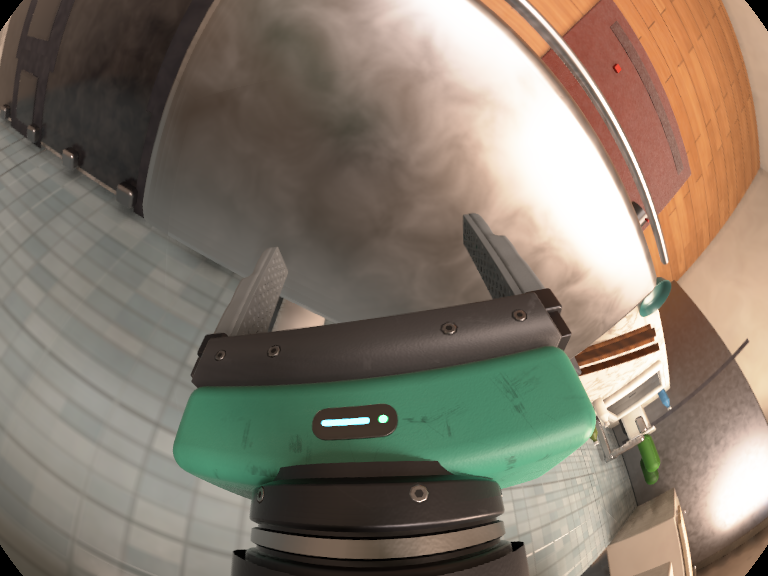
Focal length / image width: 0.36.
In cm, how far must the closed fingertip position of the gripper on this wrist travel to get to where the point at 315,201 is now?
10.5

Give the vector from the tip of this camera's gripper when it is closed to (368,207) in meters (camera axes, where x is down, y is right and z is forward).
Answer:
(-0.046, -0.006, 0.080)

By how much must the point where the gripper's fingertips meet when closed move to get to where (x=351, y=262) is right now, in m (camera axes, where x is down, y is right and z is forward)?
(0.001, -0.025, 0.118)

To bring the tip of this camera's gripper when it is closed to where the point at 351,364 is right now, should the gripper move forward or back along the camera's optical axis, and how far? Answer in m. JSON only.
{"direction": "back", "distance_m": 0.094}

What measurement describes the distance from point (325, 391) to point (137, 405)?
0.443 meters

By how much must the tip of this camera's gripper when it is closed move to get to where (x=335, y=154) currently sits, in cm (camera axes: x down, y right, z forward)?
(-8.4, -3.2, 4.8)

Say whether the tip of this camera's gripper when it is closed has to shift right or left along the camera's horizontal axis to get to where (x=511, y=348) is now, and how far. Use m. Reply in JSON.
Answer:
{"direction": "right", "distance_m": 0.040}

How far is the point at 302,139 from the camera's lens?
20.0 cm

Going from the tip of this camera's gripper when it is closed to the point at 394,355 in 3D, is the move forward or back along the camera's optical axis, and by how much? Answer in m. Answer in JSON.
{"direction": "back", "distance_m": 0.094}

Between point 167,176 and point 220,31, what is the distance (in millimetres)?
150

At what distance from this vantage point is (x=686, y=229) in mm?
1434

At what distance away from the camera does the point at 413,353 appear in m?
0.068

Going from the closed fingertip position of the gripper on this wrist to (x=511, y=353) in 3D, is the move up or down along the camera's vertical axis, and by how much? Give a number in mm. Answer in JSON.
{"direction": "down", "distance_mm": 43}

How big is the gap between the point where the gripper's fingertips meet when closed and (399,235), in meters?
0.104

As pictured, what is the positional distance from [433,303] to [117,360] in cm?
49.3

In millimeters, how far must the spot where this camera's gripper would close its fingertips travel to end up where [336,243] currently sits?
112

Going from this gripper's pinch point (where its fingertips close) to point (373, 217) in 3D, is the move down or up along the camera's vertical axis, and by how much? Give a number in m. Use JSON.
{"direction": "up", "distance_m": 0.038}

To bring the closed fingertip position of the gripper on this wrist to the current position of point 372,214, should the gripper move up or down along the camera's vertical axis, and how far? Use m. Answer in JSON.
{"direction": "up", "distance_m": 0.040}

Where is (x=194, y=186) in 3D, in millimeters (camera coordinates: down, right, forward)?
(-100, -186, 217)

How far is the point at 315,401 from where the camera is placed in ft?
0.199
